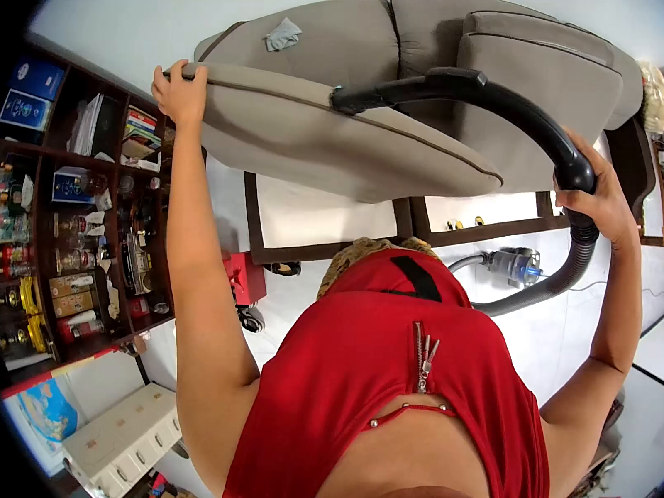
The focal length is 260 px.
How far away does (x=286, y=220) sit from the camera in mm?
1205

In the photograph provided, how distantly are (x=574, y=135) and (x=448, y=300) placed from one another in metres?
0.274

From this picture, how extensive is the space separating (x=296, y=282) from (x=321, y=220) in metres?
0.489

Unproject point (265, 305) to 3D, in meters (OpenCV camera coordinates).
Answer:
(-0.424, 0.357, 1.549)

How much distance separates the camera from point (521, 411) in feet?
0.529

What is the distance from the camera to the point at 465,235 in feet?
3.712

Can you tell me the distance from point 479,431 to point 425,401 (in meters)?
0.061

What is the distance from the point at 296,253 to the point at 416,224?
0.595m

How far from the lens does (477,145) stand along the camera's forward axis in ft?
2.121

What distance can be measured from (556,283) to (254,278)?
4.429 ft

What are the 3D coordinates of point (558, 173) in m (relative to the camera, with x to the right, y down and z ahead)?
(0.236, -0.077, 0.179)

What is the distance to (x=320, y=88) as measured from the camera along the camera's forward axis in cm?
37.9

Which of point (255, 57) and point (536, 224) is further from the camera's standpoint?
point (536, 224)

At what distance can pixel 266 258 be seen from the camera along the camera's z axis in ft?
4.288

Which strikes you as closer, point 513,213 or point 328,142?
point 328,142

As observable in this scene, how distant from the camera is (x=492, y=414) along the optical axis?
0.537 ft

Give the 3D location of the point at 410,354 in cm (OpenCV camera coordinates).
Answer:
(7.9, 11.0, 24.0)

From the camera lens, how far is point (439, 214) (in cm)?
114.6

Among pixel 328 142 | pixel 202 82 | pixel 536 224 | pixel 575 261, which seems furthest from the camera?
pixel 536 224

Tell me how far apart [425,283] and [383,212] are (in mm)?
831

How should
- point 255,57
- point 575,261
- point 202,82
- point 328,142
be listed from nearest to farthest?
point 575,261 < point 202,82 < point 328,142 < point 255,57

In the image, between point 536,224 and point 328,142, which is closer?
point 328,142

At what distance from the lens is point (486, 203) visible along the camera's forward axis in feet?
3.603
